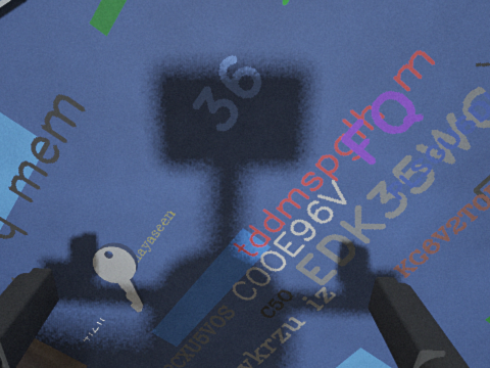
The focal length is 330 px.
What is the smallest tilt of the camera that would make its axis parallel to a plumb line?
~21°
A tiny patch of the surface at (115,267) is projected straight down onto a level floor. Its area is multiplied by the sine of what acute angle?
~90°
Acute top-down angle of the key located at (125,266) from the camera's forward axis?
~31°
